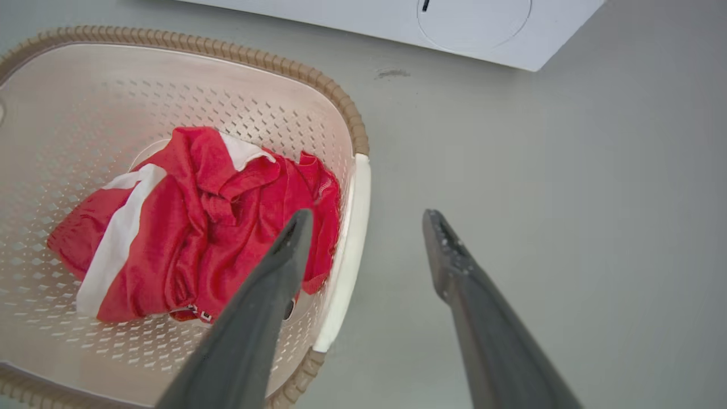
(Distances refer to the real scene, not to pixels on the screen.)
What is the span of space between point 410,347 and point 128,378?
250 mm

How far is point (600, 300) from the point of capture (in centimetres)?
33.3

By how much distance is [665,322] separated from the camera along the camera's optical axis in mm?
328

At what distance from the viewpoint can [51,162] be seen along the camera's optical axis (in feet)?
0.865

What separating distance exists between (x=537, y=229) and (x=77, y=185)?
536mm

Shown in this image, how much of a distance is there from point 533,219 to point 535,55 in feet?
0.669

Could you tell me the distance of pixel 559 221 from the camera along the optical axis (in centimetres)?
35.7

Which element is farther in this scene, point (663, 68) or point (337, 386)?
point (663, 68)

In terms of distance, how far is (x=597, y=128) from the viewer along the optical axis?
0.396 metres

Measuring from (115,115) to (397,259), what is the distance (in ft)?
1.134

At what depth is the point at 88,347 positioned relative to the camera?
0.648 ft

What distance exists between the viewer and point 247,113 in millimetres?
272

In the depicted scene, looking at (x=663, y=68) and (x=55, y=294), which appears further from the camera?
(x=663, y=68)

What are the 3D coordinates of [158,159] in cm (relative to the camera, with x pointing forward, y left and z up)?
(28.3, 20.7, 4.3)

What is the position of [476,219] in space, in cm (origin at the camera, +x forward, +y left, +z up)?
(35.2, -14.4, -2.2)

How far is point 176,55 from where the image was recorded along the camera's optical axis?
0.718 feet

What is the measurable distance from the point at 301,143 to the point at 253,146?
0.061m

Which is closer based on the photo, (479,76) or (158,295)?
(158,295)

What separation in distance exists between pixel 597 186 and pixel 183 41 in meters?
0.495

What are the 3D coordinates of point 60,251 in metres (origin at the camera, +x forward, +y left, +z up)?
(0.253, 0.286, -0.047)

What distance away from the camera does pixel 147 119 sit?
0.304 meters
